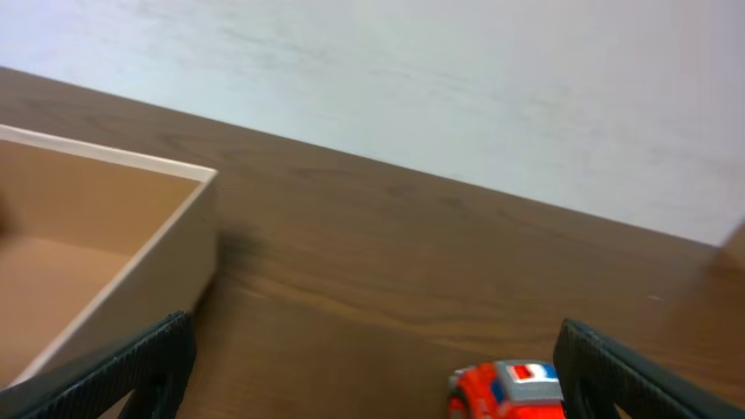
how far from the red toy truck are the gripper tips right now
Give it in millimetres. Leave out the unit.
167

